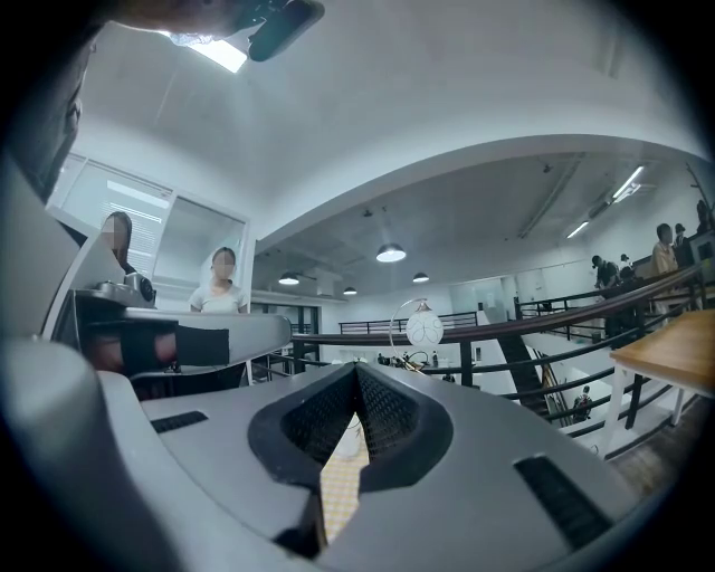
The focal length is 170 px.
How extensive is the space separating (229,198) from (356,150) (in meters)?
1.616

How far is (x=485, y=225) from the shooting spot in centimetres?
345.4

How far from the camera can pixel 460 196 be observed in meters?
2.664

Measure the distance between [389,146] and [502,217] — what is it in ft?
12.113

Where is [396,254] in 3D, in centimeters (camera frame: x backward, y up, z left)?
(-272.4, 46.9, -63.5)

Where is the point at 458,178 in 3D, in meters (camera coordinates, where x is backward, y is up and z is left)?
(-2.268, 1.717, -1.661)

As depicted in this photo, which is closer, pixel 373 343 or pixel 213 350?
pixel 213 350

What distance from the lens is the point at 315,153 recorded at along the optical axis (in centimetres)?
168.3

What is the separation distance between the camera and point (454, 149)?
34.74 inches

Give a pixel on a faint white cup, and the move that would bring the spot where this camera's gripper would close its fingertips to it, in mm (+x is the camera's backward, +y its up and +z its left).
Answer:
(346,437), offset (-267, -382, 23)

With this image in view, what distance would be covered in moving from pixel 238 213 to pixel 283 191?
63.5 centimetres

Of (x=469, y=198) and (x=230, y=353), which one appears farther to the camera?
(x=469, y=198)

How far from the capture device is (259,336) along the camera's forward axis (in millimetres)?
94

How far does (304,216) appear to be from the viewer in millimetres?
1574

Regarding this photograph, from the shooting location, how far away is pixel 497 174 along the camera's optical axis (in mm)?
2049

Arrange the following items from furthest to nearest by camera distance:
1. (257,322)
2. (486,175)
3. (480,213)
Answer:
(480,213) → (486,175) → (257,322)

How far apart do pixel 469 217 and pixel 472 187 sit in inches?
38.71

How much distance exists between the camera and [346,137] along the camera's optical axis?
1.529 m
